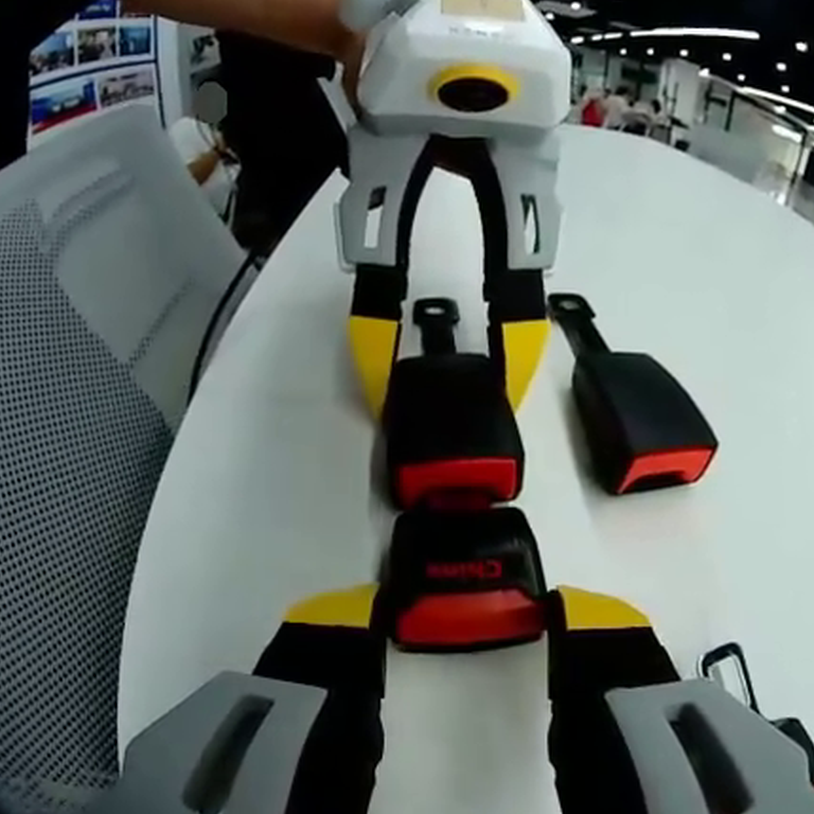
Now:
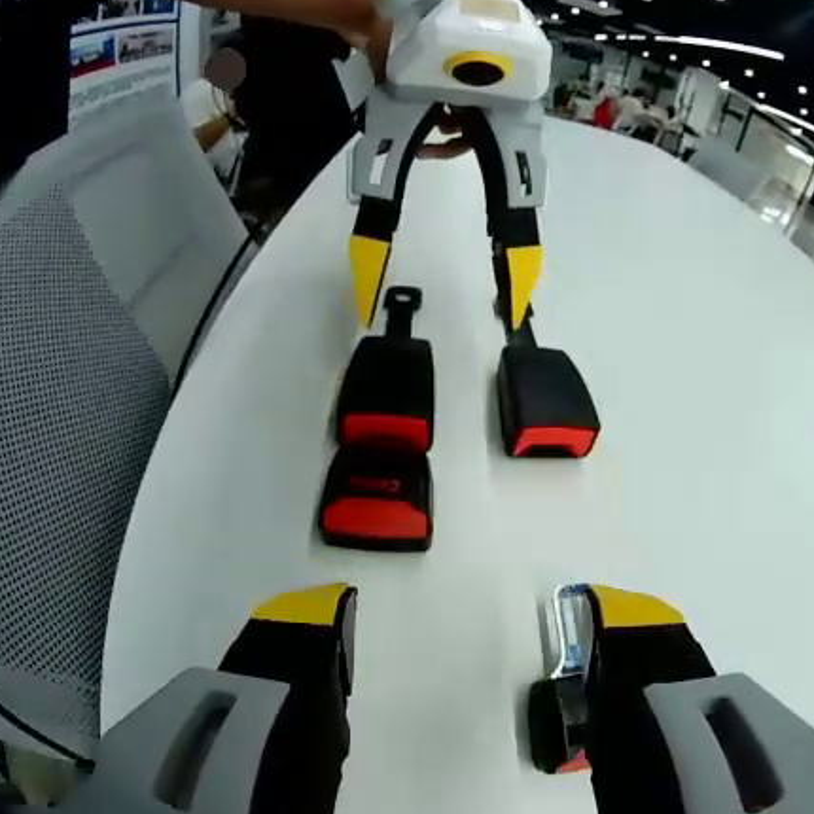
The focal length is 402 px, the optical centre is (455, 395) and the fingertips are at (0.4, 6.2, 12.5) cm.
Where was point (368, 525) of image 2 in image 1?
[460, 624]
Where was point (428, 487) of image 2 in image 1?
[536, 557]
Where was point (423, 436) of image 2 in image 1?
[506, 482]
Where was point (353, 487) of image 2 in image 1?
[433, 580]
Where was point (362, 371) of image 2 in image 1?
[406, 405]
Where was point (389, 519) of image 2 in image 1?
[492, 614]
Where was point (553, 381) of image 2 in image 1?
[652, 395]
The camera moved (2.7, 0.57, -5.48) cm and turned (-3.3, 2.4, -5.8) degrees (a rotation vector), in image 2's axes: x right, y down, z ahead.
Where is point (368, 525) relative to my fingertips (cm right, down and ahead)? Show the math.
Same point in image 1: (460, 624)
Lens distortion: too large to triangulate
Depth by eye ≈ 16.4 cm
Right of the camera ≈ -3.8 cm
Down from the camera ≈ 5.6 cm
From the fingertips = (right, down, depth) - fingertips = (-3.8, 5.6, 16.4) - (0.4, 6.2, 12.5) = (-4.2, -0.6, 3.9) cm
Between the fingers? no
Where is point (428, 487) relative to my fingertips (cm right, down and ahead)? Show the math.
Same point in image 1: (536, 557)
Lens distortion: small
Corrected for the turn = (536, 557) rotated by (3.3, -2.4, 5.8) degrees = (502, 536)
Disparity in x = 502 - 428 = 74 px
Pixels from centre = 502 - 455 = 47 px
Depth = (focal length * move right - pixels from centre * move ahead) / disparity = (402 * 2.7 - 47 * (-5.48)) / 74 = (1085.4 - (-257.56)) / 74 = 1342.96 / 74 = 18.1 cm
Right of the camera = (x - centre x) * depth / focal length = (428 - 455) * 18.1 / 402 = -1.2 cm
Down from the camera = (y - centre y) * depth / focal length = (487 - 395) * 18.1 / 402 = 4.1 cm
From the fingertips = (right, down, depth) - fingertips = (-1.2, 4.1, 18.1) - (0.4, 6.2, 12.5) = (-1.6, -2.1, 5.6) cm
Between the fingers? no
